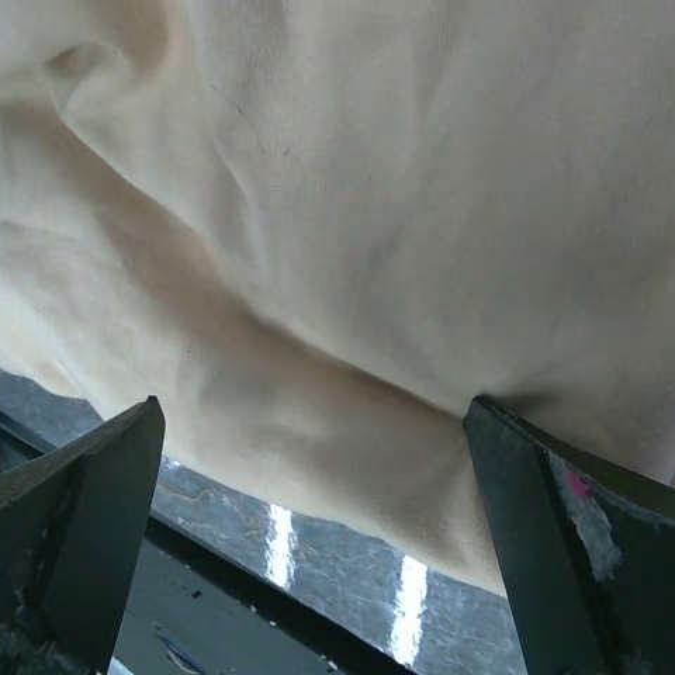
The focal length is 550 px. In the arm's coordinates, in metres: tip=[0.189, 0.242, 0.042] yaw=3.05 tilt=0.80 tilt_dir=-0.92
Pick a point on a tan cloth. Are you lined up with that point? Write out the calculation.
Tan cloth: at (315, 224)
Where the gripper would land, going straight down: (317, 415)
Offset right in the picture ≈ -0.002 m
Offset up in the picture ≈ 0.050 m
Picture right, in the arm's axes = (cos(yaw), sin(yaw)) = (cos(3.05), sin(3.05)) = (-0.996, 0.091)
Picture up, in the arm's axes = (-sin(yaw), cos(yaw)) = (-0.091, -0.996)
Move = offset right * picture right + offset up * picture up = -0.002 * (-0.996, 0.091) + 0.050 * (-0.091, -0.996) = (-0.003, -0.050) m
Target = tip + move = (0.189, 0.242) + (-0.003, -0.050) = (0.186, 0.192) m
Distance to move = sqrt((-0.003)^2 + (-0.050)^2) = 0.050 m
Lined up (within 0.02 m)? 0.050 >= 0.02, so no
